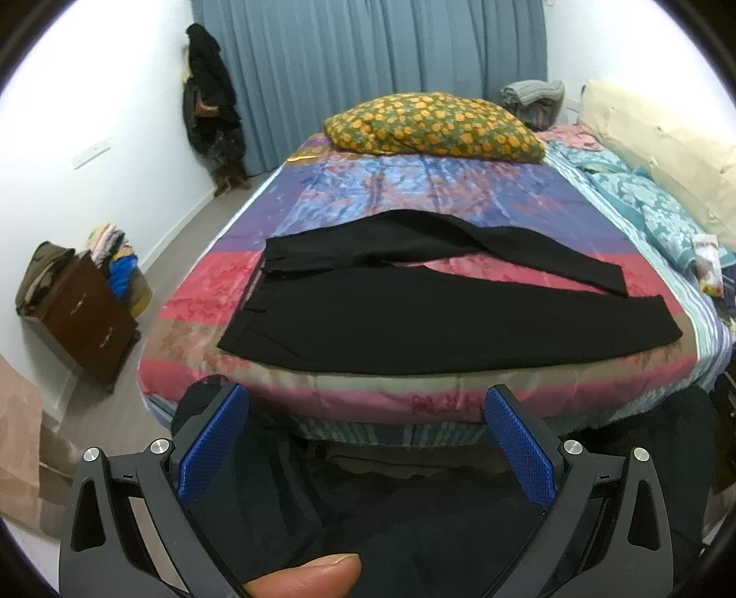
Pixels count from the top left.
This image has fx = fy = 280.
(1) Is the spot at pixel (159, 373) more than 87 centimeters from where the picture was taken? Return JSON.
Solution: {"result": false}
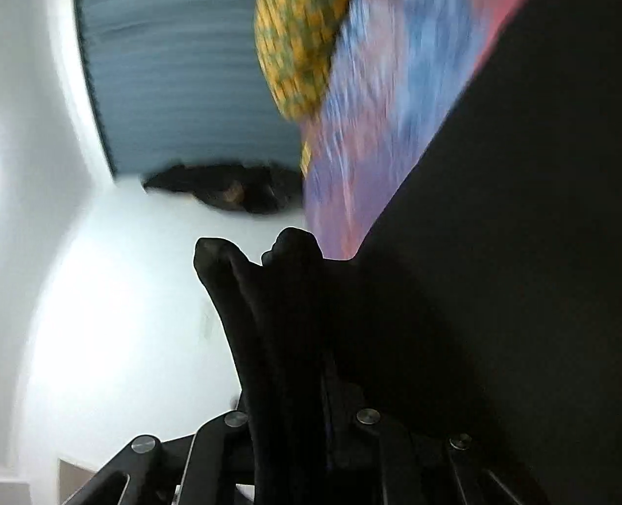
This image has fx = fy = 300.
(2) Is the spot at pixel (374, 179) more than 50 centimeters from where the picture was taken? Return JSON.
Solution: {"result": false}
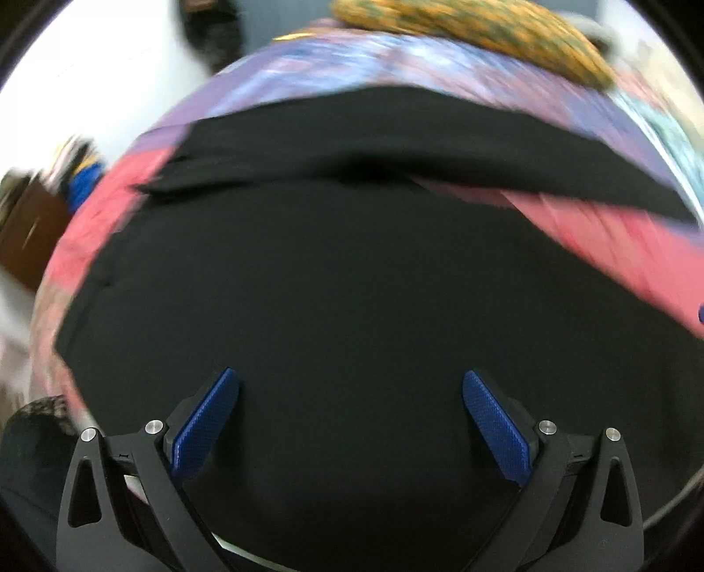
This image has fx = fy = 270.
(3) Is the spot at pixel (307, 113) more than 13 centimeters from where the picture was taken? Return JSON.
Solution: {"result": true}
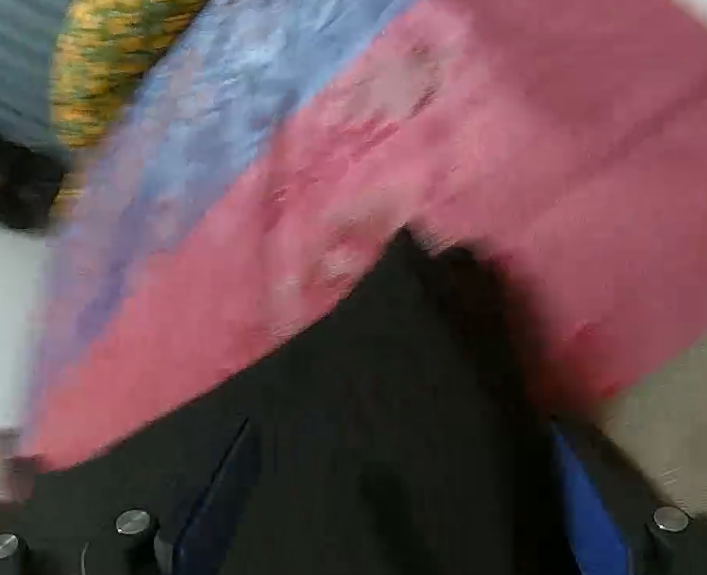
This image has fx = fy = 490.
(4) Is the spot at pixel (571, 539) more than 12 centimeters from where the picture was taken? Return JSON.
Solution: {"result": false}
